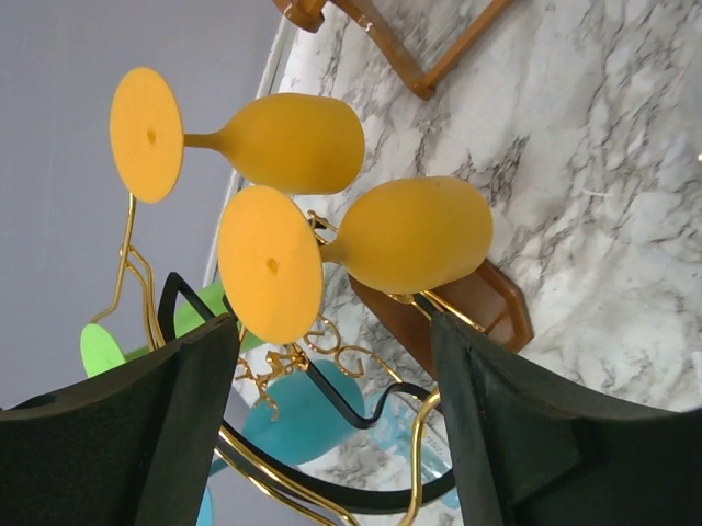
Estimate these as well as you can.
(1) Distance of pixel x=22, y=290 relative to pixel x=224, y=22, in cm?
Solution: 41 cm.
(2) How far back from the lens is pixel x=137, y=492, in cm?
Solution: 8 cm.
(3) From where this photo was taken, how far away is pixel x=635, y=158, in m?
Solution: 0.33 m.
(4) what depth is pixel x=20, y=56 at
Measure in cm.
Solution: 40 cm.
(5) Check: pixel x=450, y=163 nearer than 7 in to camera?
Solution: No.
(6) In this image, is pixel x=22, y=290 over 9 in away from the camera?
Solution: Yes.
